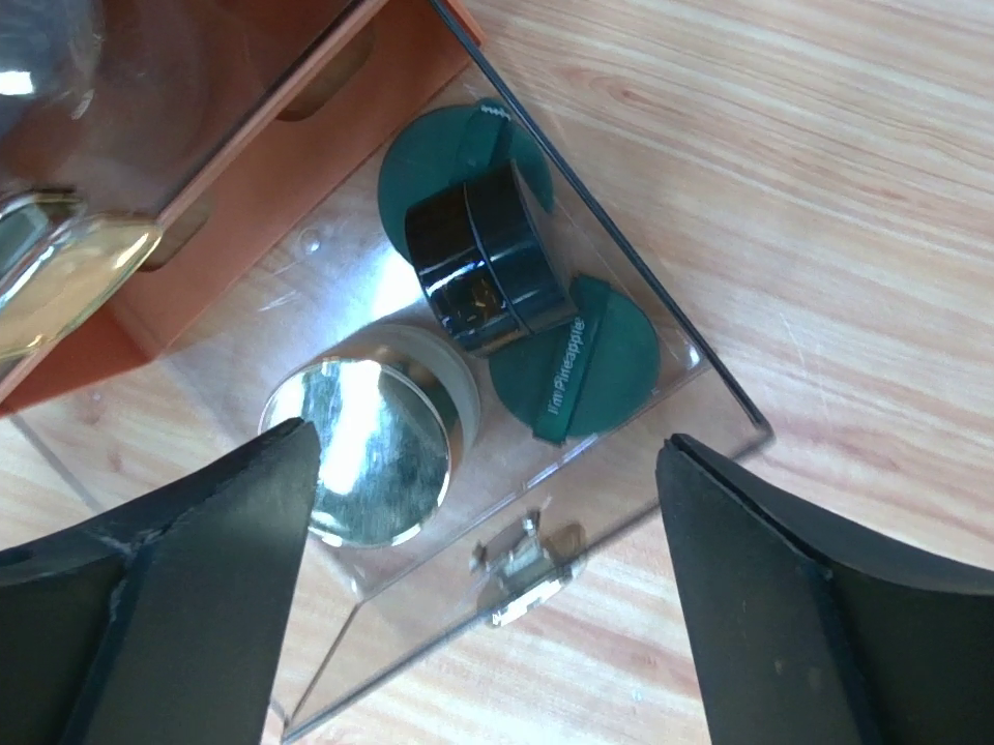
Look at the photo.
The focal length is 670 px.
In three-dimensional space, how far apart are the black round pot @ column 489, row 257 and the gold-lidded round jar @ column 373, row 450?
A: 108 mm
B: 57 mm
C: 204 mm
B
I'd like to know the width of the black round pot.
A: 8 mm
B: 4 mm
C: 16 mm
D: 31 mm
D
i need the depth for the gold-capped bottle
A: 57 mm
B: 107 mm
B
